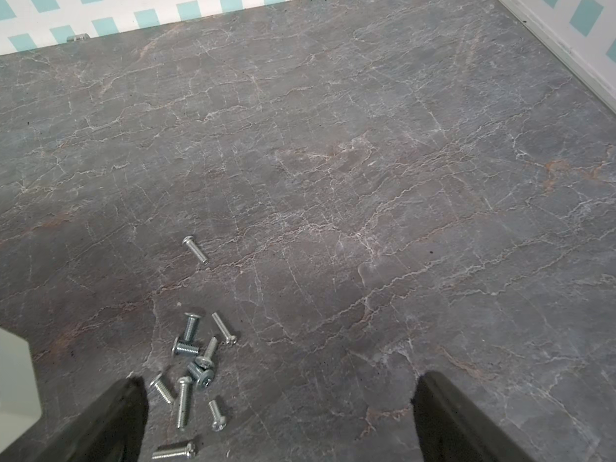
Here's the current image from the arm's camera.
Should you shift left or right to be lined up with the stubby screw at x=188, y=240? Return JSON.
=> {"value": "left"}
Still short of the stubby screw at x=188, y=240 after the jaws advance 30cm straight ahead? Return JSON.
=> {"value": false}
